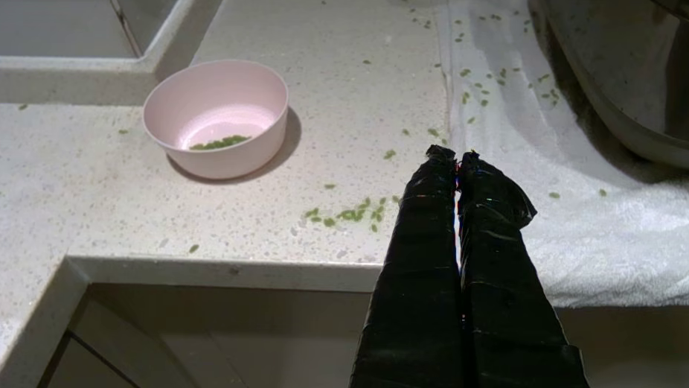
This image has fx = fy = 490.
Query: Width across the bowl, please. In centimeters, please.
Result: 11.7
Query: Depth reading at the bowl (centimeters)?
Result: 45.1
